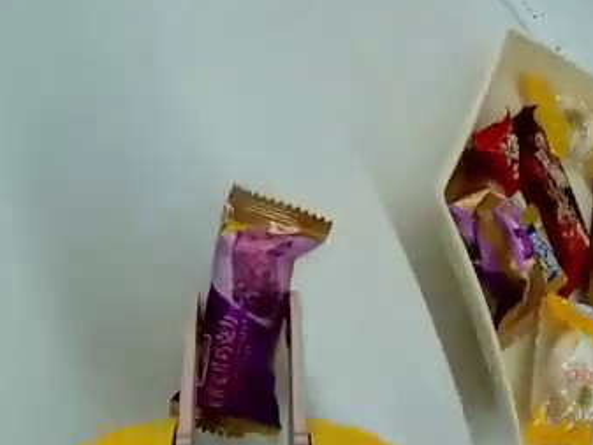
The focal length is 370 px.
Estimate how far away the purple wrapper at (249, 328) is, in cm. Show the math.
Actual size ≈ 6.3 cm
Edges: (232, 417), (269, 232)
Apparent size = √((269 − 232)² + (417 − 232)²) = 189 px
Depth = focal length × actual size ÷ apparent size = 370 × 6.3 ÷ 189 = 12.3 cm
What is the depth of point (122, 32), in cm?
14.9
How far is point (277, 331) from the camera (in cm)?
11.8
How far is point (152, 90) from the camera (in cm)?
14.5
